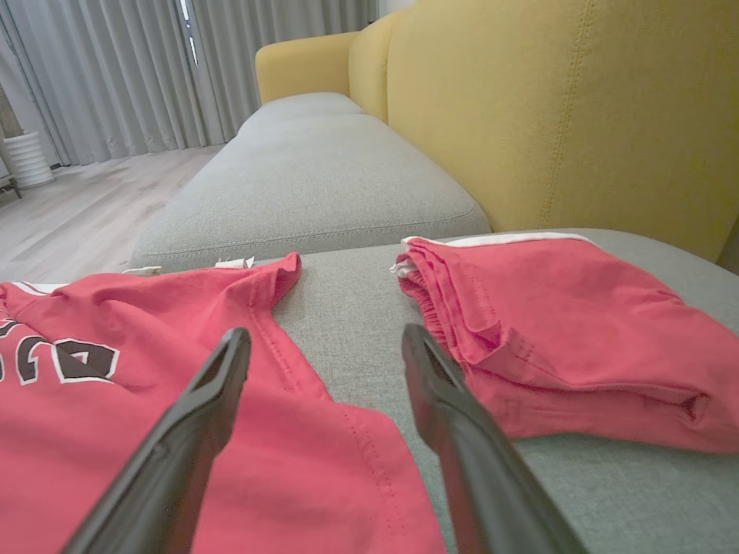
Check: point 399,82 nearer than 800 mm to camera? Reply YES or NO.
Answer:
NO.
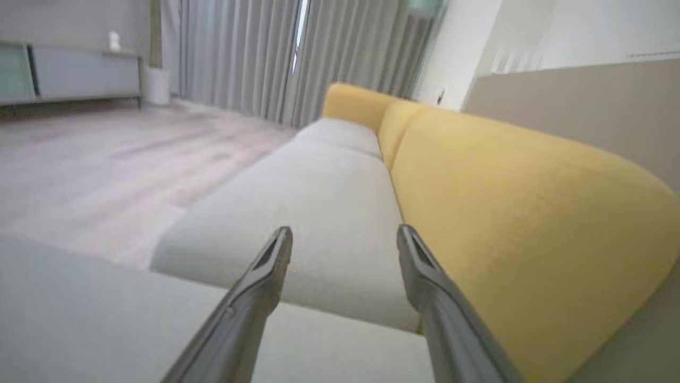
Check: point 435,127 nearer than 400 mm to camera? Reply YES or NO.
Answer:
NO.
